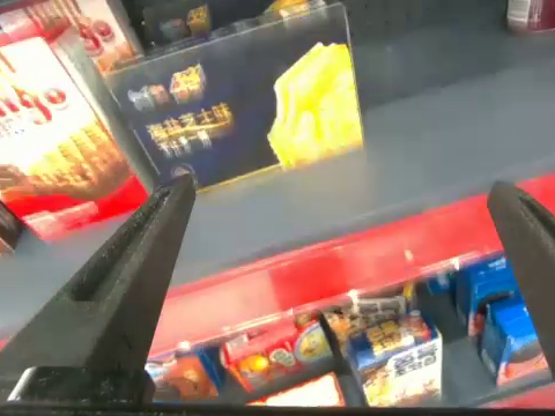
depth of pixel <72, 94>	9.1 in
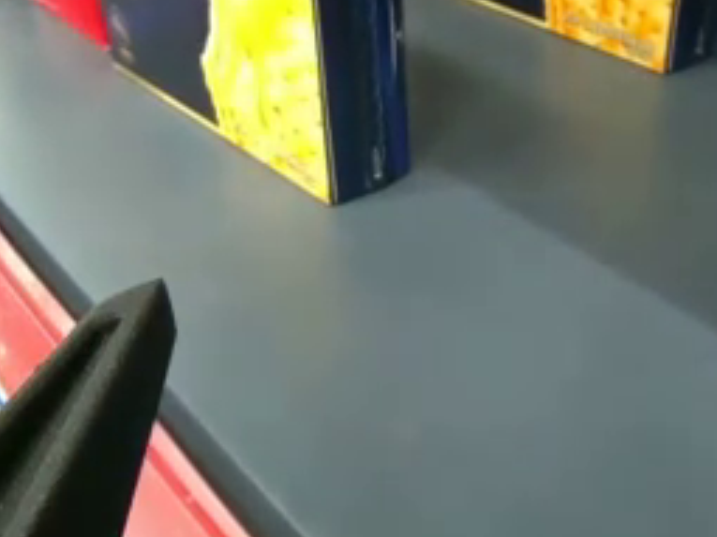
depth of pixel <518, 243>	12.5 in
